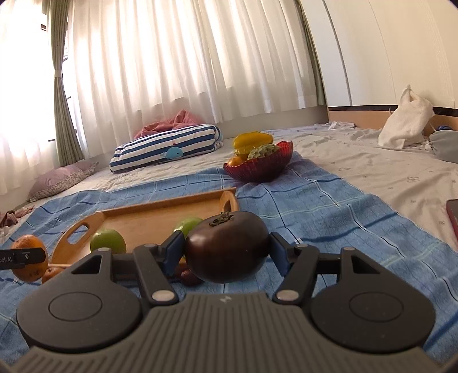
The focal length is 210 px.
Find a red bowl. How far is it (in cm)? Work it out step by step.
Location: (258, 170)
Opposite edges: (232, 177), (292, 154)
Apparent size = √((292 − 232)² + (177 − 154)²) = 64 px
True size ≈ 17.9 cm
Distance from the camera = focal length × true size / apparent size = 210 × 17.9 / 64 = 58.7 cm
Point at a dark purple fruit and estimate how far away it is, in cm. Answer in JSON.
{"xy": [226, 248], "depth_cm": 11.4}
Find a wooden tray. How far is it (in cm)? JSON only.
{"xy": [145, 223], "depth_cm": 42.4}
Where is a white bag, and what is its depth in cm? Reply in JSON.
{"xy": [403, 128], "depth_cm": 57.0}
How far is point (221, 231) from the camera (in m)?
0.119
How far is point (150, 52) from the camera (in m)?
1.500
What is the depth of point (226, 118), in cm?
167.6
